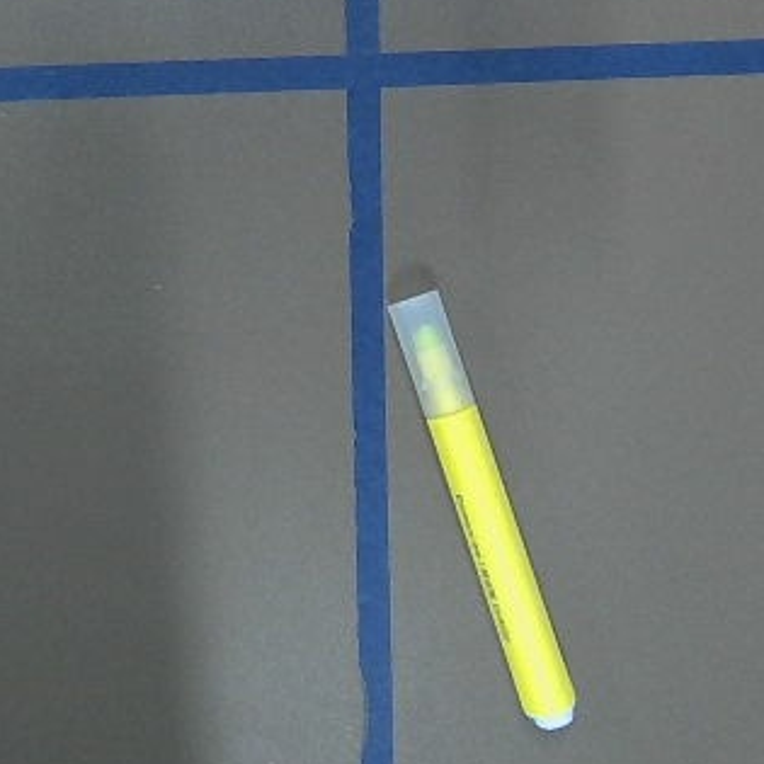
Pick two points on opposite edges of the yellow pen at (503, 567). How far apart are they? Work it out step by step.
True size ~ 13.6 cm
Endpoints: (413, 297), (557, 727)
Apparent size = sqrt((557 - 413)**2 + (727 - 297)**2) = 453 px
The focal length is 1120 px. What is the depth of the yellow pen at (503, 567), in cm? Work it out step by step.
Depth = focal length * true size / apparent size = 1120 * 13.6 / 453 = 33.6 cm
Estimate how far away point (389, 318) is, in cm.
34.0
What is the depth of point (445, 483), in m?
0.343
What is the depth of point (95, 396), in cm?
34.5
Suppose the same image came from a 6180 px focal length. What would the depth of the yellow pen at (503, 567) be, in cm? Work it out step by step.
Depth = focal length * true size / apparent size = 6180 * 13.6 / 453 = 185.5 cm
